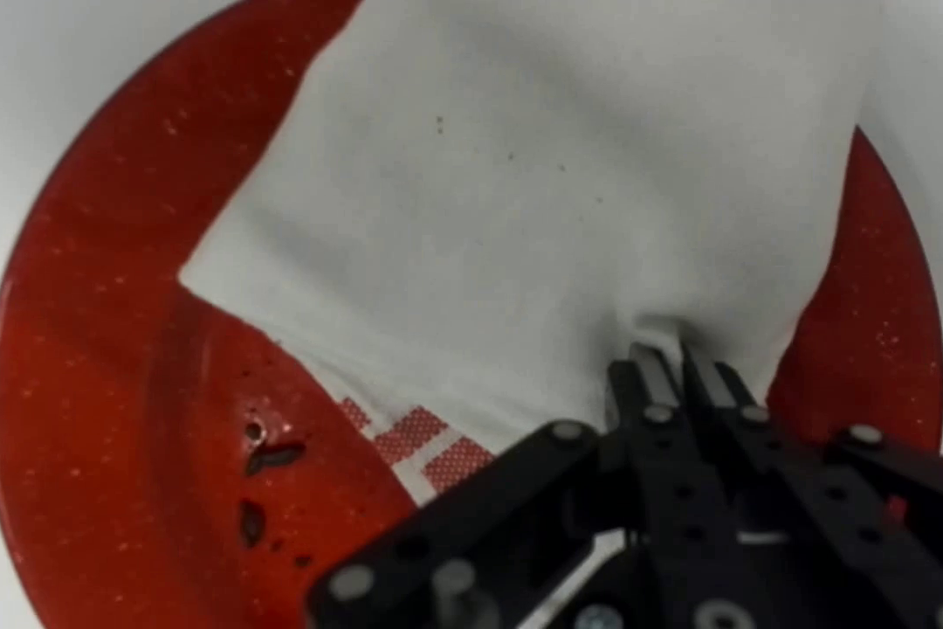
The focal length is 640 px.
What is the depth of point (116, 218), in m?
0.154
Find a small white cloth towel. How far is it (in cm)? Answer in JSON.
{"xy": [513, 219], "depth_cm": 17.2}
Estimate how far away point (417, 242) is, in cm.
17.1
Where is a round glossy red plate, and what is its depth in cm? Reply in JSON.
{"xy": [85, 349], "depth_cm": 15.9}
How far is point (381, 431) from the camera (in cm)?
18.3
